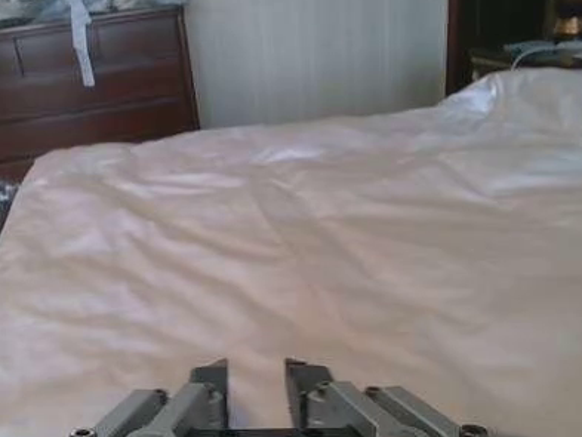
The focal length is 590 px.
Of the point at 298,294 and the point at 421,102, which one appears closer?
the point at 298,294

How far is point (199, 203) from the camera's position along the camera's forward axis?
0.982m

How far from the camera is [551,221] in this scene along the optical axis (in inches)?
32.60

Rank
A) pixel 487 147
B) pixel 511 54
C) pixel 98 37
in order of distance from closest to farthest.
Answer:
1. pixel 487 147
2. pixel 511 54
3. pixel 98 37

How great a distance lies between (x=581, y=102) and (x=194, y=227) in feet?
2.743

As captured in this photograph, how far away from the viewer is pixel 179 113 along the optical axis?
281.7 centimetres

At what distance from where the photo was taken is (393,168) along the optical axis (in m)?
1.084

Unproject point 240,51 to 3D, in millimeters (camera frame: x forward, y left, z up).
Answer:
(3291, 287, 934)

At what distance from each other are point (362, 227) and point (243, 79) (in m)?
2.649

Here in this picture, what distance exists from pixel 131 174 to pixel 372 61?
261.5cm

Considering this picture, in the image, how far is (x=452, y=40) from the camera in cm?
354.6

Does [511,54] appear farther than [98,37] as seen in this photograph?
No

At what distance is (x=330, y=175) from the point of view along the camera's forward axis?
1.075 meters

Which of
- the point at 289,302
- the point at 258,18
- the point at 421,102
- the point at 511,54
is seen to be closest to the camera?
the point at 289,302

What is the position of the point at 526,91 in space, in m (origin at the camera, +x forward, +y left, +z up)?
(1.423, -0.539, 0.293)

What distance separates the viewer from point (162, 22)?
2.652 metres

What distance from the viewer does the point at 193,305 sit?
664 mm

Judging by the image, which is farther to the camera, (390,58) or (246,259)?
(390,58)

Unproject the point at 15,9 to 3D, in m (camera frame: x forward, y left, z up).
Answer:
(2.513, 1.225, 0.933)

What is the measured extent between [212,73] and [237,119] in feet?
0.976

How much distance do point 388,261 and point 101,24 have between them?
2.266 meters

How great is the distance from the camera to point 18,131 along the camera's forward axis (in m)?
2.612

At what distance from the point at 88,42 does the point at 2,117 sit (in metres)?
0.527
